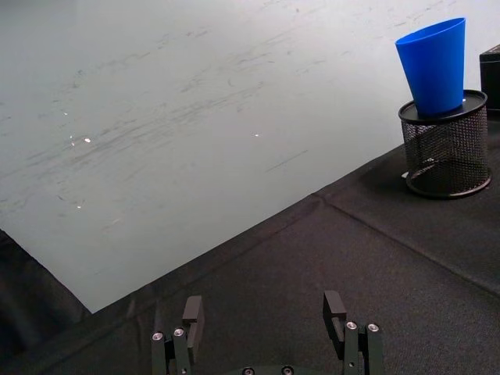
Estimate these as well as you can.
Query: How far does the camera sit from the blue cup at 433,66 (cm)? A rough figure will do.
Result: Approx. 30 cm
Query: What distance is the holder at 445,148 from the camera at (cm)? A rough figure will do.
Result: Approx. 33 cm
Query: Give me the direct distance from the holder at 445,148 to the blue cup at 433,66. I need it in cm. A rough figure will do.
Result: Approx. 9 cm
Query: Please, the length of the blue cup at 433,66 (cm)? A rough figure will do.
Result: Approx. 10 cm
